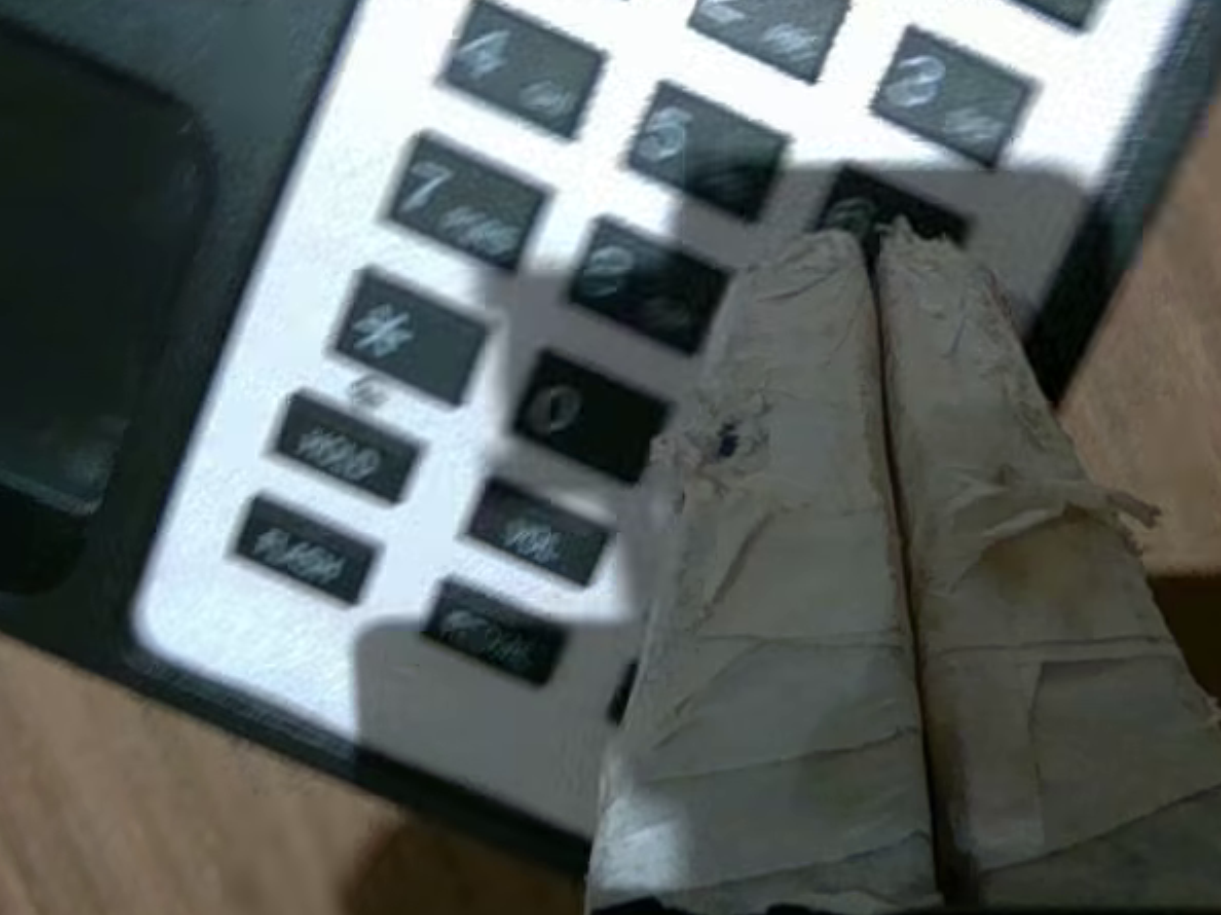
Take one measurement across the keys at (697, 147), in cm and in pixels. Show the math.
Actual size ~ 1.4 cm
Opposite edges: (642, 122), (771, 181)
Size in pixels = sqrt((771 - 642)**2 + (181 - 122)**2) = 142 px
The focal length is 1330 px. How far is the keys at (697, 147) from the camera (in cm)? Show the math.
Depth = focal length * actual size / size in pixels = 1330 * 1.4 / 142 = 13.1 cm
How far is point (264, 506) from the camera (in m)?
0.142
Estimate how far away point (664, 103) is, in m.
0.133
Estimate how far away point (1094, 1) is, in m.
0.130
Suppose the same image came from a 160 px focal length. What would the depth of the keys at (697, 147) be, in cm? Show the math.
Depth = focal length * actual size / size in pixels = 160 * 1.4 / 142 = 1.6 cm
